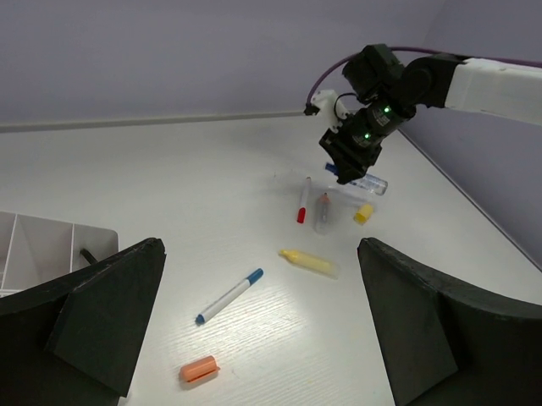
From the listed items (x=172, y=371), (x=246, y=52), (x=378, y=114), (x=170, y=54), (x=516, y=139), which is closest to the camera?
(x=172, y=371)

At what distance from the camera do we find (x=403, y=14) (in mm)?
791

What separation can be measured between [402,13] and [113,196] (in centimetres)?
77.1

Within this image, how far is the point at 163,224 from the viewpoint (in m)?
0.52

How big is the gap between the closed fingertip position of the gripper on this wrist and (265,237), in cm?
40.7

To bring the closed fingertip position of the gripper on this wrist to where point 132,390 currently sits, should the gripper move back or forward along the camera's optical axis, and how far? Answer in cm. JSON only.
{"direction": "forward", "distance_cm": 21.3}

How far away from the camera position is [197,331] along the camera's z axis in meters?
0.42

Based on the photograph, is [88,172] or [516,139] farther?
[516,139]

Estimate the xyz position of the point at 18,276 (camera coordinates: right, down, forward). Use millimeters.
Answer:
(-262, 70, 337)

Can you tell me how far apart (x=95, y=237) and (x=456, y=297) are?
419 mm

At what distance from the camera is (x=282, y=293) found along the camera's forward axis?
0.49 metres

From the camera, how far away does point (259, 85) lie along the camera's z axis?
2.509ft

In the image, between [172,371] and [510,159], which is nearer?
[172,371]

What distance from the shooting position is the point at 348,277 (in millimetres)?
544

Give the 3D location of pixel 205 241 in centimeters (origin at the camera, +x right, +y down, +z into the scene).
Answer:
(-10.6, 5.2, 51.7)

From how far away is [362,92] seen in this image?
1.571ft

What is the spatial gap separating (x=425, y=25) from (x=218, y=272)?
0.82 metres

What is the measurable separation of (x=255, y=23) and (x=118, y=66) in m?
0.27

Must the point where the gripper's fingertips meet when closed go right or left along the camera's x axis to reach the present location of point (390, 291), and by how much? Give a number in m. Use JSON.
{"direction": "right", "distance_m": 0.046}

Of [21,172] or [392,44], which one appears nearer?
[21,172]

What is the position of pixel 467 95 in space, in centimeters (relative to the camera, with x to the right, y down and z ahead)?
(23.0, -13.3, 38.8)

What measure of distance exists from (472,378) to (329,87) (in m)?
0.87

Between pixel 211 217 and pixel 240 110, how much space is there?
349 millimetres

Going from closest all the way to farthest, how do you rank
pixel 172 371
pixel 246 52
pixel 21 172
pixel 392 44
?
pixel 172 371
pixel 21 172
pixel 246 52
pixel 392 44

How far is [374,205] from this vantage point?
68.2 cm

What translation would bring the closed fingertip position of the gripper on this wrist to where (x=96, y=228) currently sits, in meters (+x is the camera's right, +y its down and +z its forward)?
(-0.208, 0.009, 0.249)

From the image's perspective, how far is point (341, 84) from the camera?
2.863 feet
